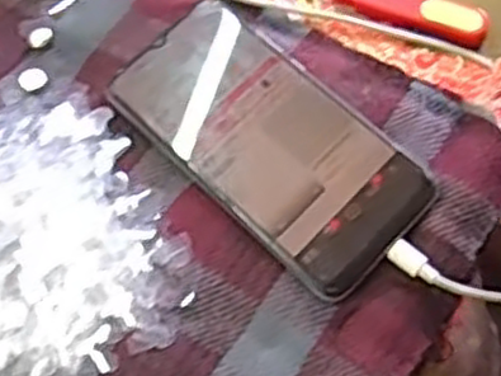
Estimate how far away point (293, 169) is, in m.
0.41
